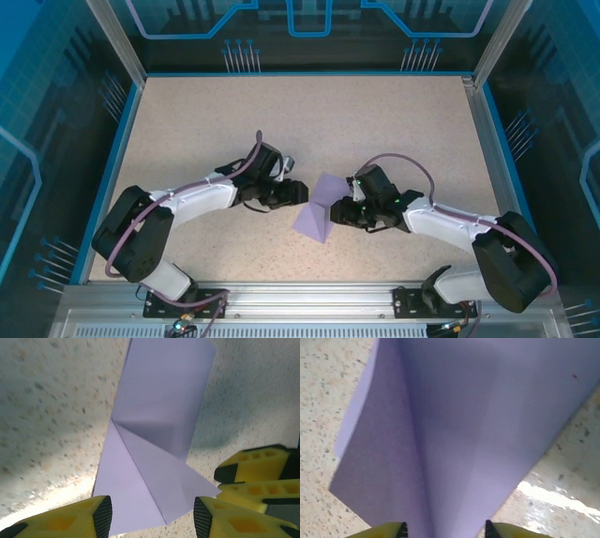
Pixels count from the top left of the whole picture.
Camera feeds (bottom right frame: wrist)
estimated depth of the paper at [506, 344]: 0.12 m
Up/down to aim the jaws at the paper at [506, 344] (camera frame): up
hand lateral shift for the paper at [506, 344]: right: 0.02 m
